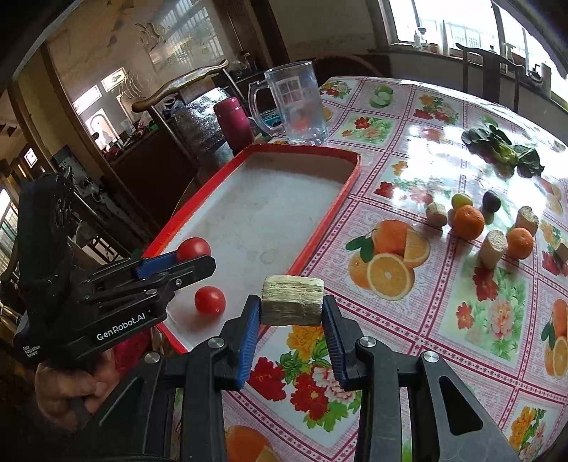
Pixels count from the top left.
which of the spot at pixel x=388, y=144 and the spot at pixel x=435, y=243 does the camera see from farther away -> the spot at pixel x=388, y=144
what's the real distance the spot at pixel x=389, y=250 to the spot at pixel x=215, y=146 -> 70.4 cm
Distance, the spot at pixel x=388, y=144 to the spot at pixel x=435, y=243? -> 20.3 cm
